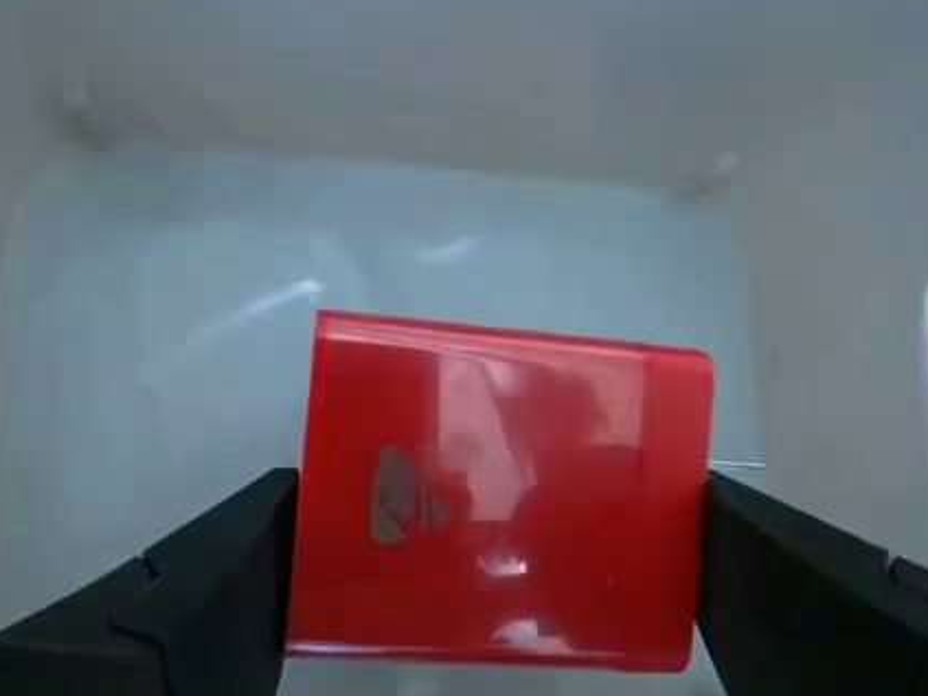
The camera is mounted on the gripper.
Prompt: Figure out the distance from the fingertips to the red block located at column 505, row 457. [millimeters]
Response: about 26 millimeters

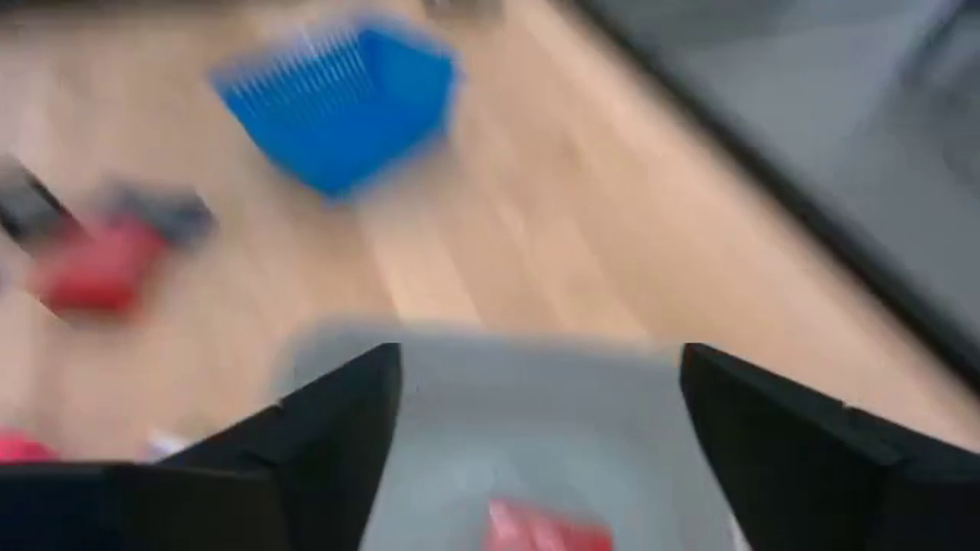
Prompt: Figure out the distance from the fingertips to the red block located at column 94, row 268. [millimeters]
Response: about 301 millimeters

